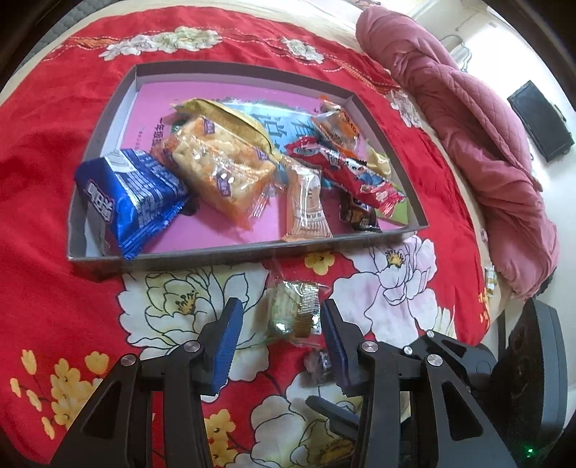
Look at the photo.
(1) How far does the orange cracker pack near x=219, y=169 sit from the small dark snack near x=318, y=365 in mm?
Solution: 142 millimeters.
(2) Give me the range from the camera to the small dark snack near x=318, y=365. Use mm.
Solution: 130 millimeters.
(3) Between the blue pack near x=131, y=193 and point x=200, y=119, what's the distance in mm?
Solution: 82 millimeters.
